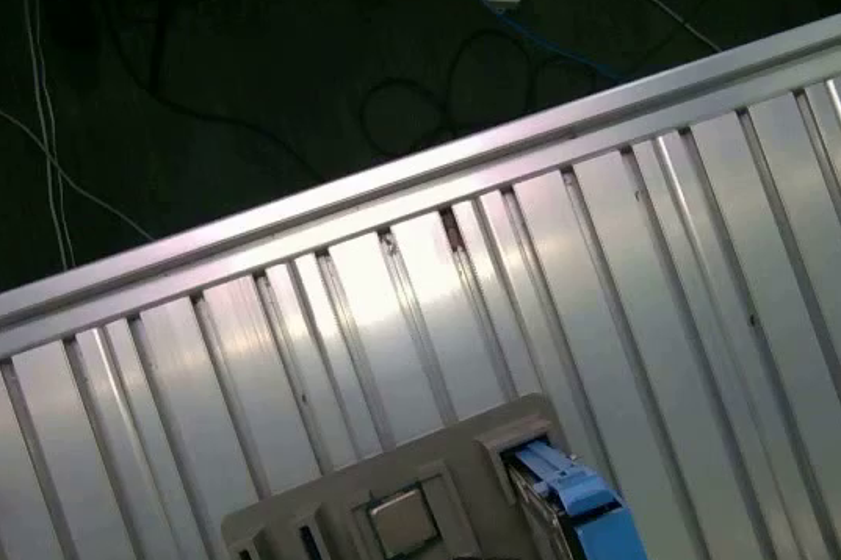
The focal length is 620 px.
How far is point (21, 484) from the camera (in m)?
0.367
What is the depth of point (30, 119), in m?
1.194
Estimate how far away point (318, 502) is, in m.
0.364
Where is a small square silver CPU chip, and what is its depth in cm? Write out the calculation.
Pixel: (403, 520)
Edges: (391, 498), (413, 549)
Span in pixels = √((413 − 391)² + (549 − 498)²) = 56 px
True span ≈ 3.3 cm
Distance = focal length × true span / span in pixels = 620 × 3.3 / 56 = 36.5 cm
